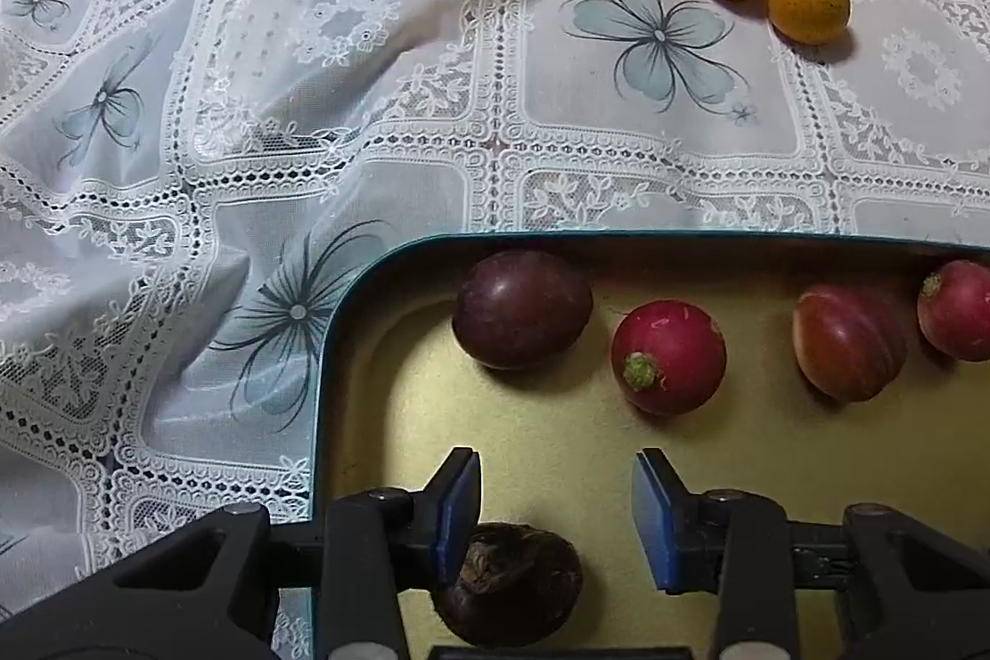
larger camera distance the gold tray or the dark round fruit at <522, 305>:
The gold tray.
the dark round fruit at <522, 305>_width:
38 millimetres.
